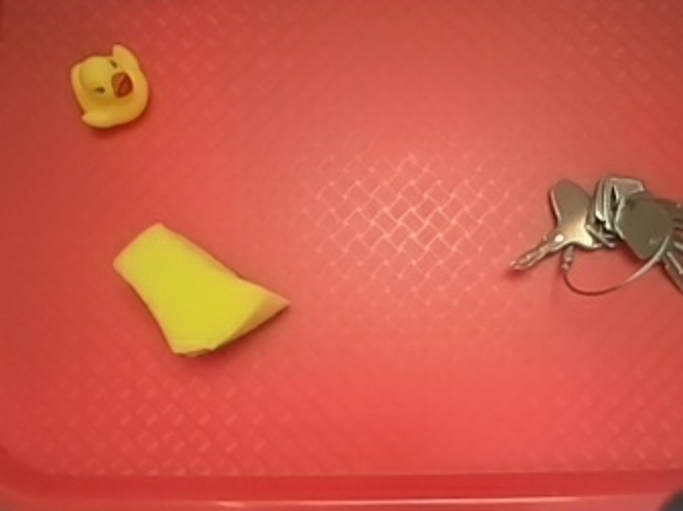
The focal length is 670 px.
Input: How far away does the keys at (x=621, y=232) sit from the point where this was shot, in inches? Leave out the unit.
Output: 11.1
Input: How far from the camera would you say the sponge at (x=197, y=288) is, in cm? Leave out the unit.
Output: 26.2
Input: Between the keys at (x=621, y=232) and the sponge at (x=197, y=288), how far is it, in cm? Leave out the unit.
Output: 17.6
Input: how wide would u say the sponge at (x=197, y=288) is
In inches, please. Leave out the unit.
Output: 1.4
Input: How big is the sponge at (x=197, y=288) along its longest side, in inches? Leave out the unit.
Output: 2.3
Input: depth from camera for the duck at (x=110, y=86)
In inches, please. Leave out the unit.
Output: 10.7
